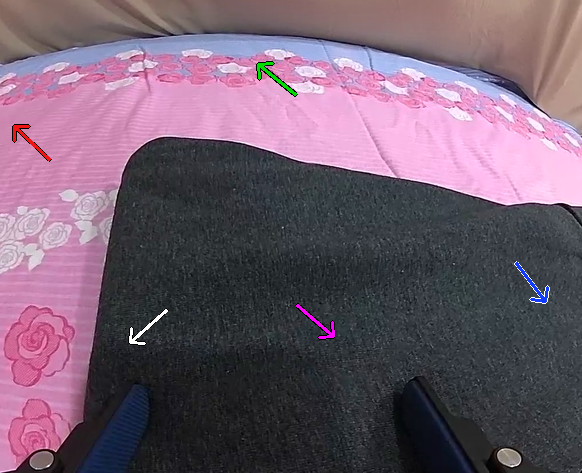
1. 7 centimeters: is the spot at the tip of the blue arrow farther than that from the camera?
yes
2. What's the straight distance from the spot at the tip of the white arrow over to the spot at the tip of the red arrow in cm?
28 centimeters
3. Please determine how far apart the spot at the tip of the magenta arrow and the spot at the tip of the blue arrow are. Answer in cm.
13 centimeters
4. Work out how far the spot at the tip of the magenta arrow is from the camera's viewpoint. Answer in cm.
13 centimeters
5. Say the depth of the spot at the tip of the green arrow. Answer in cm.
38 centimeters
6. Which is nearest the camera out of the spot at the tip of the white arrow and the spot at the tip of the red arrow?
the spot at the tip of the white arrow
